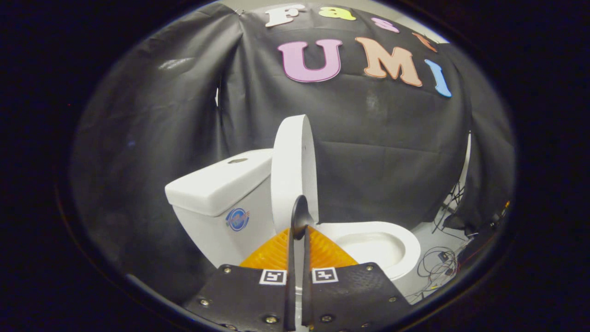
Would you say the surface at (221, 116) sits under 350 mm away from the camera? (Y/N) N
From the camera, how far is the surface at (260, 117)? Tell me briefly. 649 mm, roughly.
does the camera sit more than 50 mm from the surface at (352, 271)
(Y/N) Y
